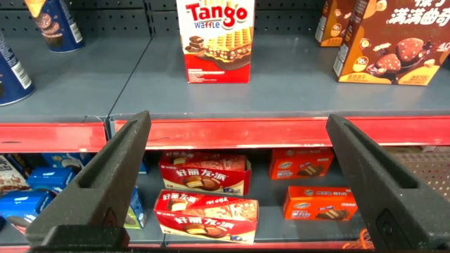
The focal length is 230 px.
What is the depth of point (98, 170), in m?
0.08
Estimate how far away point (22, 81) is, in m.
0.35
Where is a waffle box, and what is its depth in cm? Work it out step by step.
Position in the image: (216, 39)
Edges: (181, 41), (252, 41)
Size in the image = 252 - 181 = 71 px
Physical size ≈ 10.8 cm
Depth = focal length × physical size / size in the image = 230 × 10.8 / 71 = 35.0 cm
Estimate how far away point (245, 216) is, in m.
0.53
